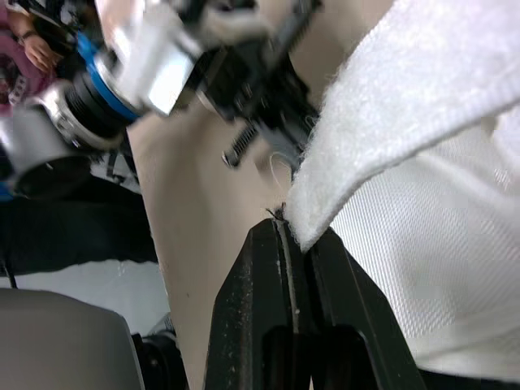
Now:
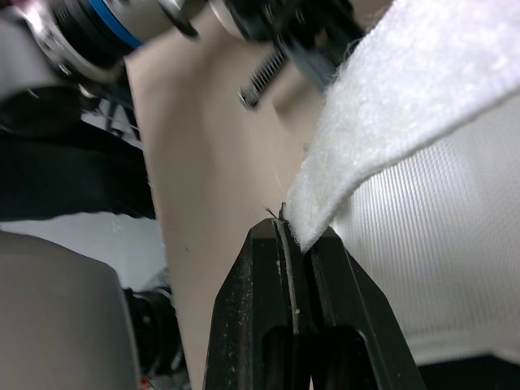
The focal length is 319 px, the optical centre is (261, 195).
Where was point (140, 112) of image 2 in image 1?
[140, 171]
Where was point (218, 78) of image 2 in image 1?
[207, 141]
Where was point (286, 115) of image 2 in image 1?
[264, 172]
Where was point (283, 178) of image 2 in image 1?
hidden
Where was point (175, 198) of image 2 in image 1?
[175, 248]
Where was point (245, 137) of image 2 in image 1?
[232, 192]
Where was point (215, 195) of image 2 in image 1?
[209, 244]
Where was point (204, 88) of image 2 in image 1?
[195, 150]
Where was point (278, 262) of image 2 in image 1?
on the gripper
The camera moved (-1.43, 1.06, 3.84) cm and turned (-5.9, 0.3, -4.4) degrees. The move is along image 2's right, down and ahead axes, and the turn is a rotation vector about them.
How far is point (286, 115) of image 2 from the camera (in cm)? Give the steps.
In image 1: (264, 172)
Lens distortion: small
Corrected for the turn = (264, 172) rotated by (5.9, -0.3, 4.4) degrees = (265, 139)
Shift in y = 139 - 115 = 24 px
Pixels from centre = 139 - 195 = -56 px
Depth = (focal length * move down - pixels from centre * move ahead) / shift = (319 * 1.06 - (-56) * 3.84) / 24 = (338.14 - (-215.04)) / 24 = 553.18 / 24 = 23.0 cm
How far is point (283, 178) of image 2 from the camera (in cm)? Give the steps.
In image 1: hidden, so can't triangulate
Depth by eye: about 22.2 cm
